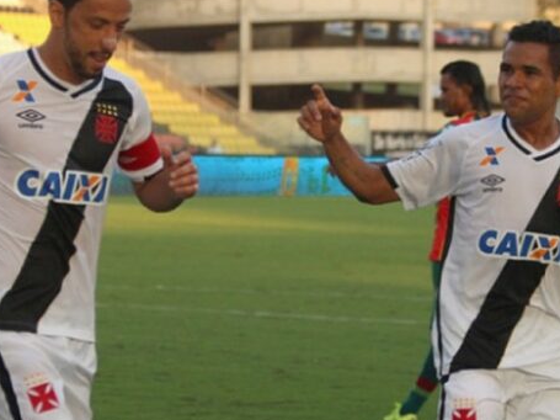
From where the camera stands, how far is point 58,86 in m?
6.51

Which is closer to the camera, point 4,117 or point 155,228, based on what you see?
point 4,117

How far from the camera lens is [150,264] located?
25107 millimetres

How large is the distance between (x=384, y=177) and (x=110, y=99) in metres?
1.24

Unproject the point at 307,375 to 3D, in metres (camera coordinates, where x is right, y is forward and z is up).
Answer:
(0.19, 14.11, -1.13)

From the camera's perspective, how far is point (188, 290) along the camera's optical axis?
21.3 metres

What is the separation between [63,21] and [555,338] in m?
2.15

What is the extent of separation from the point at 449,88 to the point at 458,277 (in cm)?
362

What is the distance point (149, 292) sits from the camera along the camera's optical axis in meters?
20.9

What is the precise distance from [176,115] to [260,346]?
43.9 meters

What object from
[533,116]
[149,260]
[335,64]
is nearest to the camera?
[533,116]

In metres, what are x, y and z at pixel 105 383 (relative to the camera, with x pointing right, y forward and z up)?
(-1.14, 13.44, -1.13)

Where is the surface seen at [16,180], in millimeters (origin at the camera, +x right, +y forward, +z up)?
(-817, 6401, 92)

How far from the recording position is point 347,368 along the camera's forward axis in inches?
573

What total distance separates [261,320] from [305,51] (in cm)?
5826

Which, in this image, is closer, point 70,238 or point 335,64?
point 70,238

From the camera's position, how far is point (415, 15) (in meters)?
77.4

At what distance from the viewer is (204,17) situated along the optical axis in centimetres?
7638

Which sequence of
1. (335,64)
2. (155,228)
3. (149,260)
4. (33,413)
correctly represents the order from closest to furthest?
(33,413)
(149,260)
(155,228)
(335,64)

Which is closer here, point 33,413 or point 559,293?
point 33,413

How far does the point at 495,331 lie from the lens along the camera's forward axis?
7273 mm

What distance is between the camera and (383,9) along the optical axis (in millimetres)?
76807

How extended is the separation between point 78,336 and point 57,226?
0.36 m
